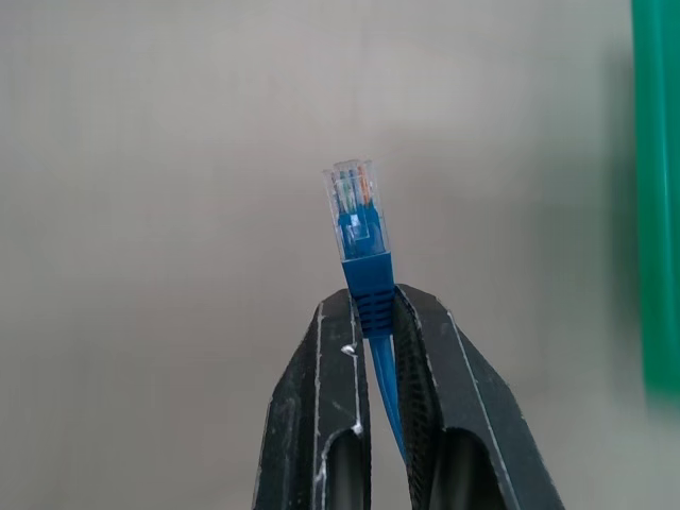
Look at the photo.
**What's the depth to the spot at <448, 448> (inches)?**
2.4

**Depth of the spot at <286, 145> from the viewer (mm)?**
128

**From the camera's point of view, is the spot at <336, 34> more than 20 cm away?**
No

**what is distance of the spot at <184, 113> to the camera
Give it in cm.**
12.8

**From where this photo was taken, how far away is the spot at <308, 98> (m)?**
0.131

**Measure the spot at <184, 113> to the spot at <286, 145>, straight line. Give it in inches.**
1.3

